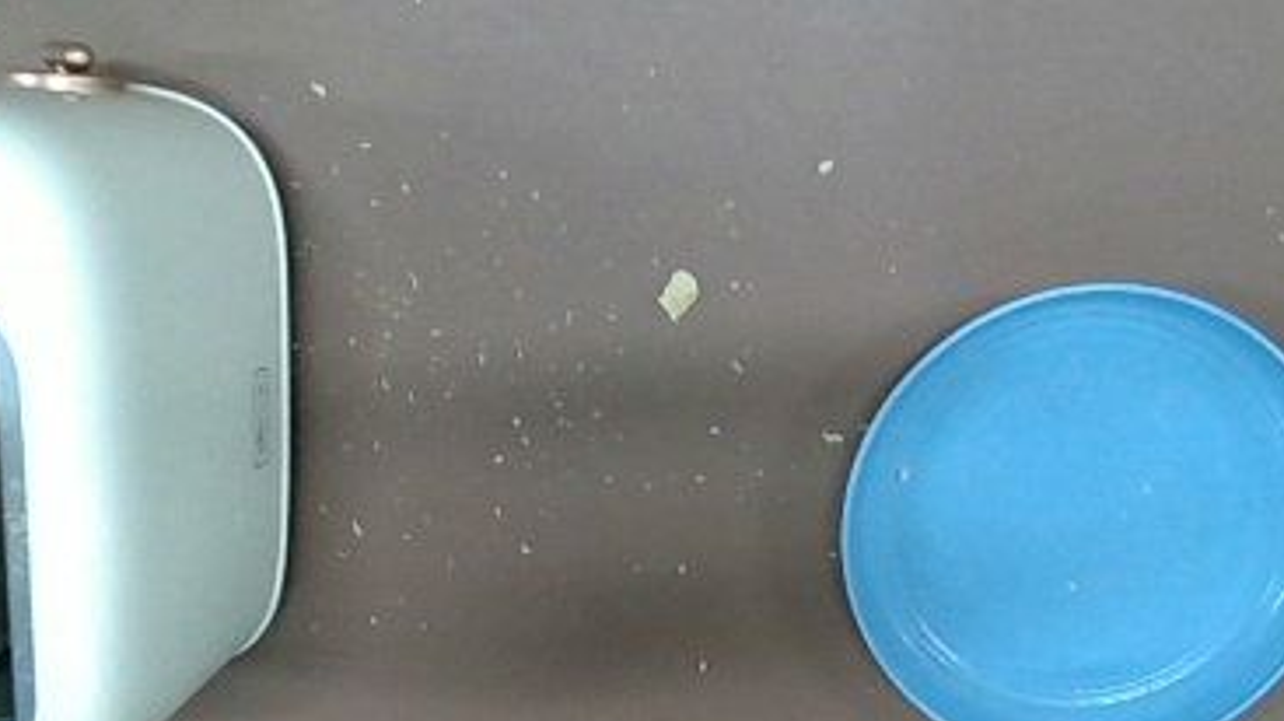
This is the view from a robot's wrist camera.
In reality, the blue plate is twenty centimetres wide.
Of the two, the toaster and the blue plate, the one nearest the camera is the toaster.
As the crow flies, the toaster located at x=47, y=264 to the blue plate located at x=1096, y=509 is thirty-eight centimetres.
